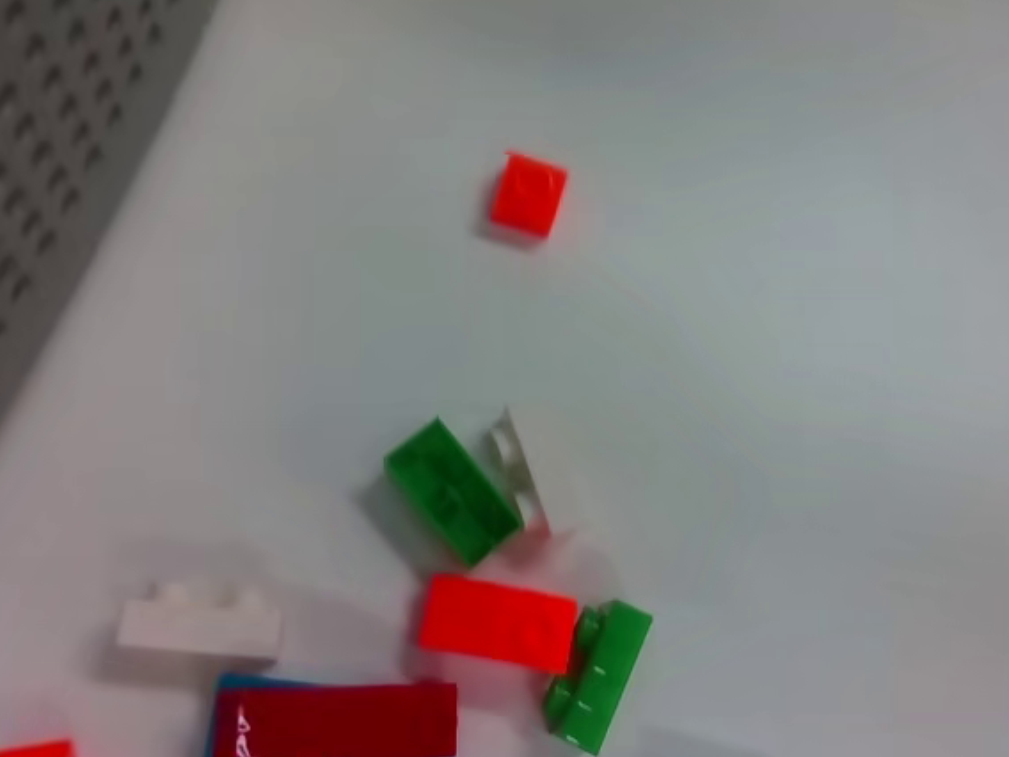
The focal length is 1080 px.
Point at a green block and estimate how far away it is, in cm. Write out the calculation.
Position in the image: (597, 672)
Endpoints: (565, 740), (622, 602)
Size in the image = √((622 − 565)² + (740 − 602)²) = 149 px
Physical size ≈ 3.1 cm
Distance from the camera = focal length × physical size ÷ size in the image = 1080 × 3.1 ÷ 149 = 22.5 cm
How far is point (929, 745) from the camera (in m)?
0.25
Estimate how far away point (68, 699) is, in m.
0.23
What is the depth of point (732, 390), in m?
0.27
